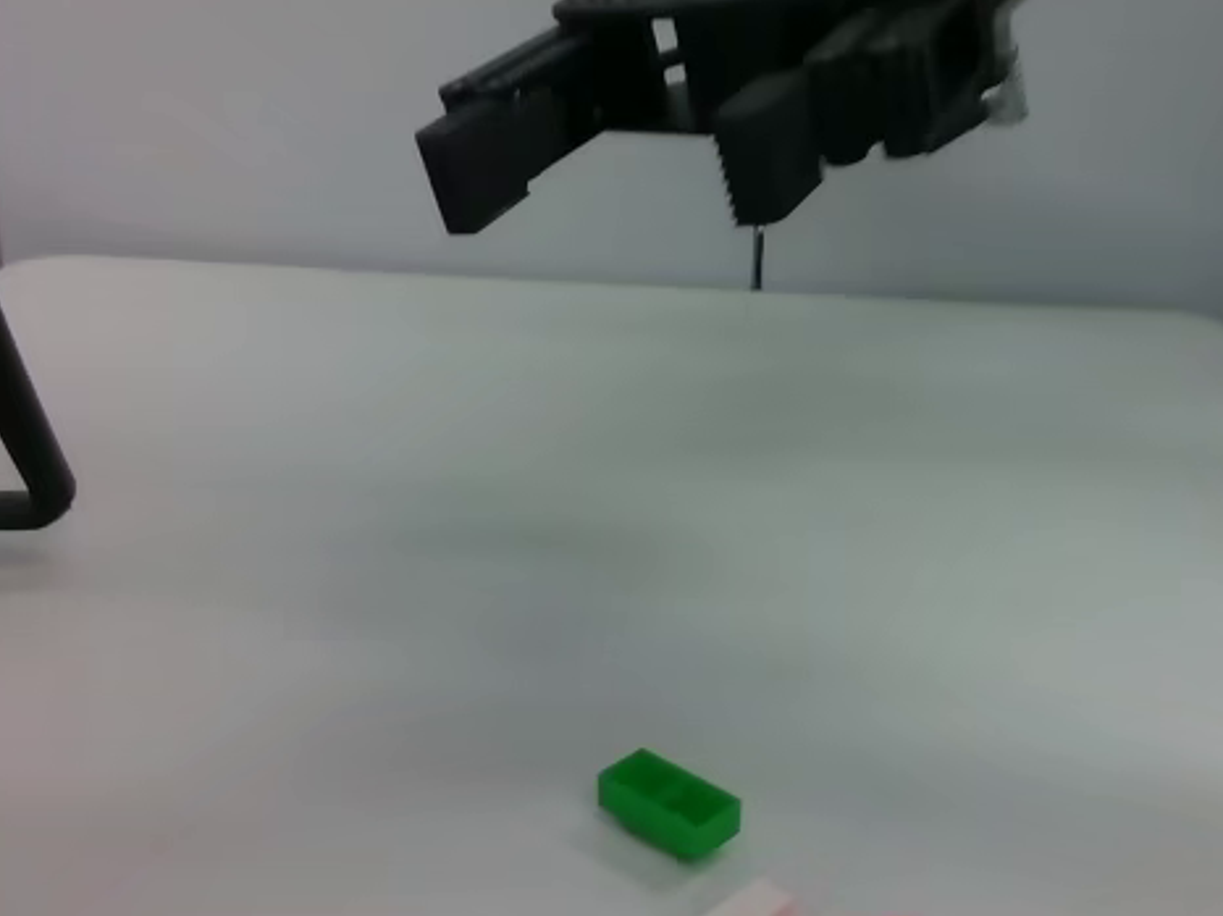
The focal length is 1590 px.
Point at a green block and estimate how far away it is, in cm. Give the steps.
Position in the image: (681, 812)
Edges: (601, 772), (729, 839)
Apparent size = sqrt((729 - 601)**2 + (839 - 772)**2) = 144 px
Actual size ~ 3.4 cm
Distance from the camera = focal length * actual size / apparent size = 1590 * 3.4 / 144 = 37.5 cm
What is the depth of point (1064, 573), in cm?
50.1
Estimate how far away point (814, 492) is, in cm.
55.3
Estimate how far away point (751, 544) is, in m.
0.513
